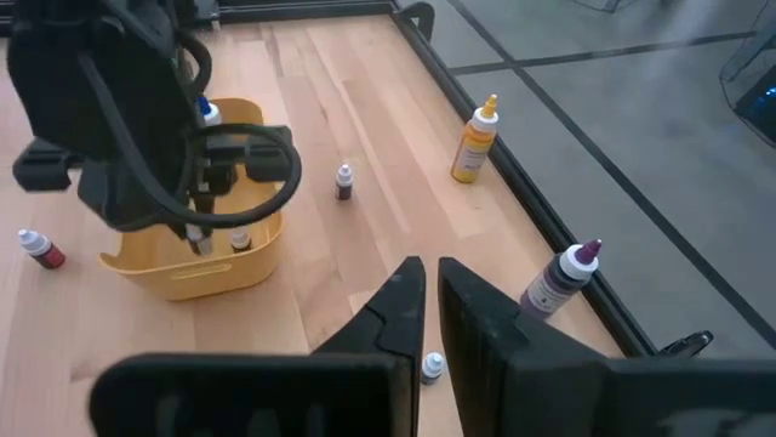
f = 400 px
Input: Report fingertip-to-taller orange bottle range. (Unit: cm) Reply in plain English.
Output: It's 36.8 cm.
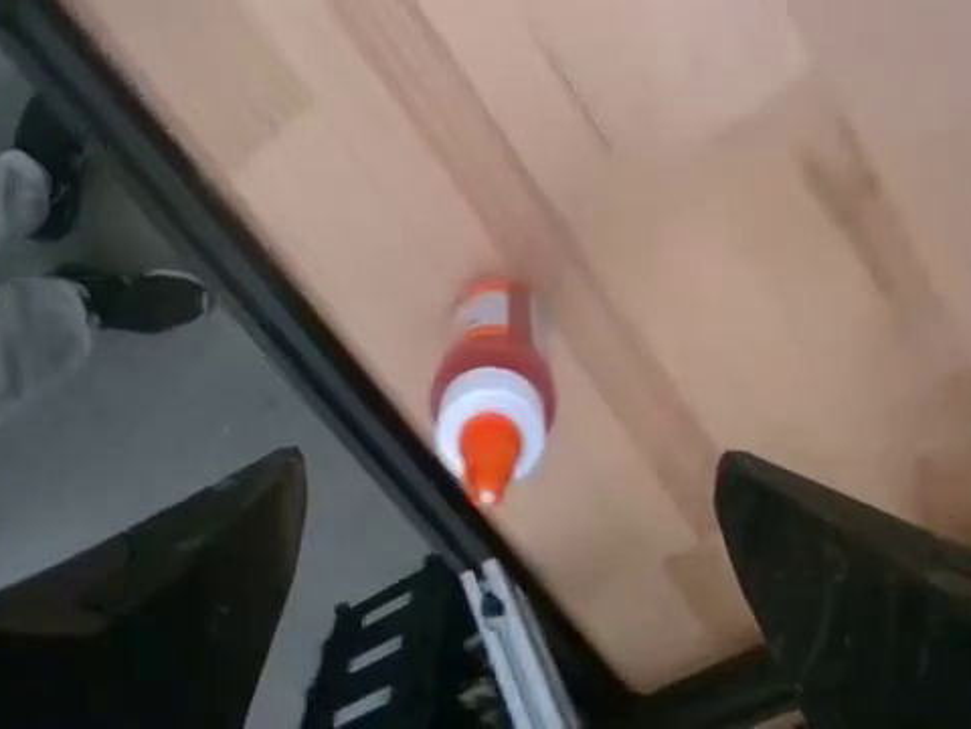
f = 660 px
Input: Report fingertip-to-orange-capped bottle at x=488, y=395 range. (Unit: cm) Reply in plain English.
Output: It's 4.9 cm.
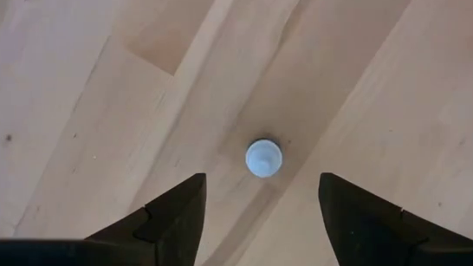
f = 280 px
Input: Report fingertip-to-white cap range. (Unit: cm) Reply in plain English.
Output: It's 4.0 cm.
